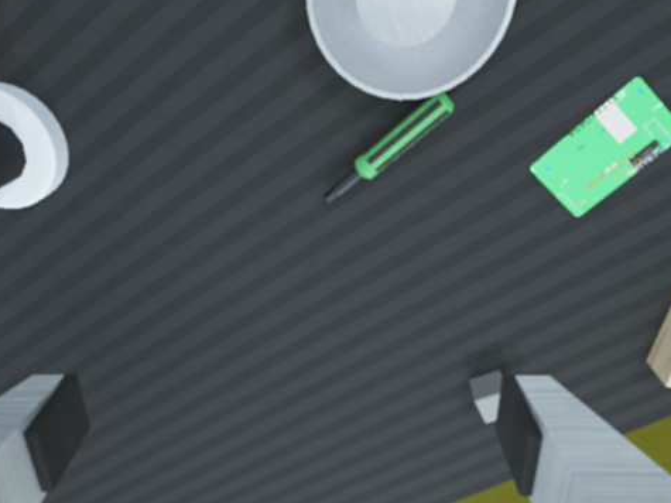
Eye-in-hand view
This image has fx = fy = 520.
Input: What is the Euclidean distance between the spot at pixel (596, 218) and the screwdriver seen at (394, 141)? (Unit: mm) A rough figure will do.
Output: 162 millimetres
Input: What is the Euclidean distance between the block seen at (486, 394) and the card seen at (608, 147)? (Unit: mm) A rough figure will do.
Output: 210 millimetres
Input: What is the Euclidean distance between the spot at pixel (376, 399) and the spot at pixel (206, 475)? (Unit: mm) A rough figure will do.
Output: 198 millimetres
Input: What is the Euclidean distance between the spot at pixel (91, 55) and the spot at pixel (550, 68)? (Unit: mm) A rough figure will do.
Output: 309 millimetres
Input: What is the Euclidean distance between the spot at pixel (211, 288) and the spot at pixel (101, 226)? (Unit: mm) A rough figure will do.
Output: 100 millimetres
